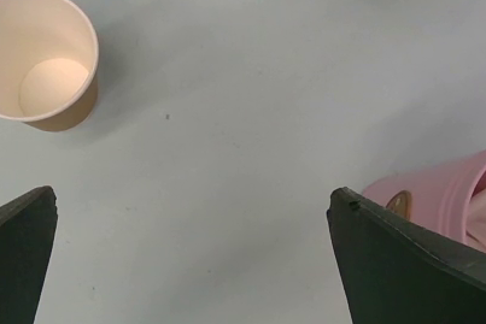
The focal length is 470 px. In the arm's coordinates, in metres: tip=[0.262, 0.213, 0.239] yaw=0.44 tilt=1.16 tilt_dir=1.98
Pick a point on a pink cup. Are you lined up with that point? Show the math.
Pink cup: pixel (432, 195)
Spot straight below the gripper: (174, 241)
Gap right in the picture ≈ 0.137 m
Gap up in the picture ≈ 0.017 m
Picture right, in the arm's axes = (cos(yaw), sin(yaw)) = (cos(0.44), sin(0.44)) = (0.905, 0.426)
Picture up, in the arm's axes = (-sin(yaw), cos(yaw)) = (-0.426, 0.905)
Move = gap right × picture right + gap up × picture up = 0.137 × (0.905, 0.426) + 0.017 × (-0.426, 0.905) = (0.117, 0.074) m
New position = tip + move = (0.262, 0.213) + (0.117, 0.074) = (0.379, 0.287) m
Distance to move = √(0.117² + 0.074²) = 0.138 m
Lined up (within 0.02 m)? 0.138 ≥ 0.02, so no
